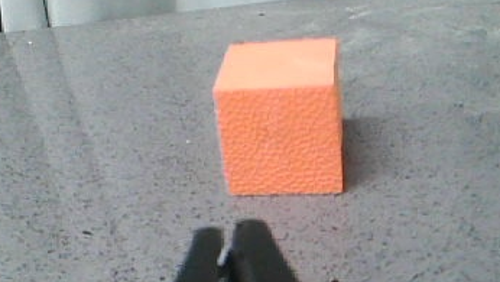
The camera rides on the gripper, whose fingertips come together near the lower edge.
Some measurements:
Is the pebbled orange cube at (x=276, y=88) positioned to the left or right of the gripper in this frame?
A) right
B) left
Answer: A
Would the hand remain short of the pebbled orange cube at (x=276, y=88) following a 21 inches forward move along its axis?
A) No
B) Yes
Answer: A
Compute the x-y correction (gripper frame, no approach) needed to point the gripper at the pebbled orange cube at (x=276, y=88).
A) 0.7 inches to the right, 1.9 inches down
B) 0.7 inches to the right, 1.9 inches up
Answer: A
